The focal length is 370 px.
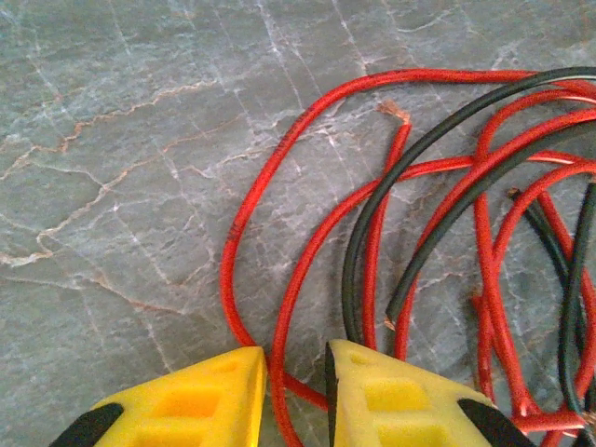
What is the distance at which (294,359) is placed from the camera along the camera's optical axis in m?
0.096

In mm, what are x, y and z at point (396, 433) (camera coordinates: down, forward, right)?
(33, 57, 16)

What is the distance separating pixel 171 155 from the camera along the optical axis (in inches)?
3.63

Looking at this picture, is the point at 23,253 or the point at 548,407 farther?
the point at 548,407

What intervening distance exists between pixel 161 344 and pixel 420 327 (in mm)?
69

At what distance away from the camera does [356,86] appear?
0.329 ft

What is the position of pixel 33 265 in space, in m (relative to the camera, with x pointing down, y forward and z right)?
(0.010, 0.085, -0.061)

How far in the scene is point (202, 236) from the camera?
0.304 ft

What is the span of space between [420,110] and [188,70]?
0.065 metres

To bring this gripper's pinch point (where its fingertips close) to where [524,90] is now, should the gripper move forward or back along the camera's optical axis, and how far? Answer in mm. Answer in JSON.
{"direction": "forward", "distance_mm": 18}

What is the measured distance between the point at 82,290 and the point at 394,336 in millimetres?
81

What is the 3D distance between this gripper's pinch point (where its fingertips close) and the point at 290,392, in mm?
10

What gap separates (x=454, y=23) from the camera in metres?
0.109

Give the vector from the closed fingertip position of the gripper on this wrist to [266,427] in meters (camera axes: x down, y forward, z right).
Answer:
(0.018, 0.000, -0.008)

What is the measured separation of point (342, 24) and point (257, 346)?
3.53 inches

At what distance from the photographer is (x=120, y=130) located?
90 millimetres

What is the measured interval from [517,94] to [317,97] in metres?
0.064

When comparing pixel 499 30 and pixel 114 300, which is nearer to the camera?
pixel 114 300

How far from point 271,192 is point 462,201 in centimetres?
5.3

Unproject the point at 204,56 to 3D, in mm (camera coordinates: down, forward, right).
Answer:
(-44, 95, -23)

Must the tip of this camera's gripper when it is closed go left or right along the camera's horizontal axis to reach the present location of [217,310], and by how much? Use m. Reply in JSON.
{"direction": "left", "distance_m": 0.020}

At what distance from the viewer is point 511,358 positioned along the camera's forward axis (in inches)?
3.92

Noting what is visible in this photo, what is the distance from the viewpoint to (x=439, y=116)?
0.350 feet

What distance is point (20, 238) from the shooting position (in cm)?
8.5

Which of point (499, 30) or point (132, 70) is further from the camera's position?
point (499, 30)
